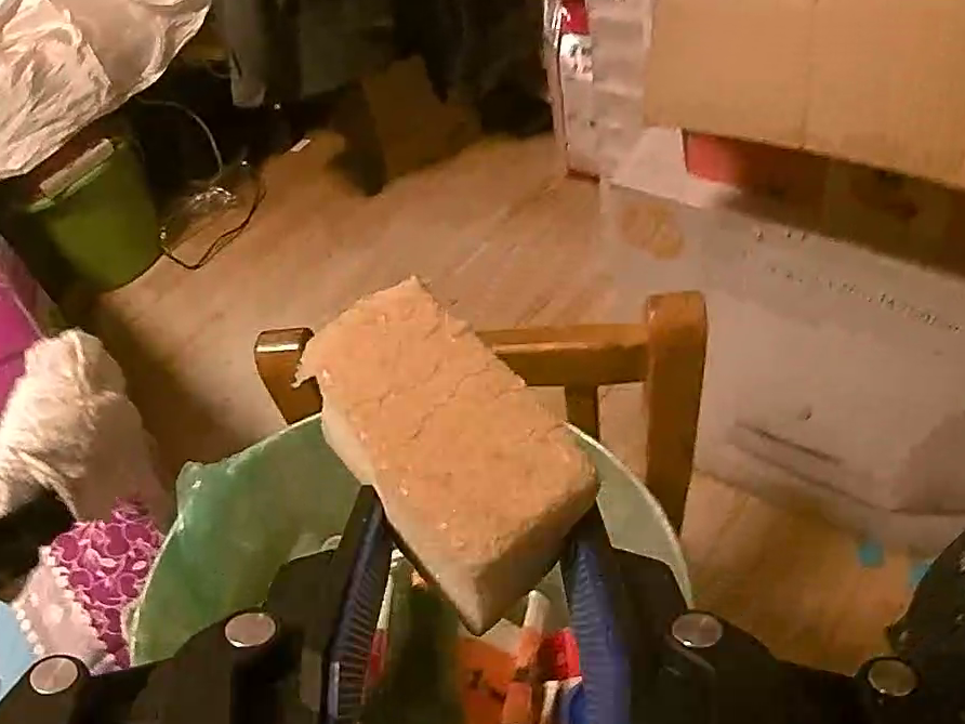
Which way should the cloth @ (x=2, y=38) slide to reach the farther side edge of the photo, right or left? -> right
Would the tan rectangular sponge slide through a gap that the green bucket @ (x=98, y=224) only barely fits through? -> yes
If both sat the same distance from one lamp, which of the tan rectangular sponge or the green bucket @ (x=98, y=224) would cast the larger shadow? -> the green bucket
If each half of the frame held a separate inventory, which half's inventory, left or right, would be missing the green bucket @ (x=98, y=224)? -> right
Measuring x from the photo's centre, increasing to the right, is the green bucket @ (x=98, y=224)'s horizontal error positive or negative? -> negative
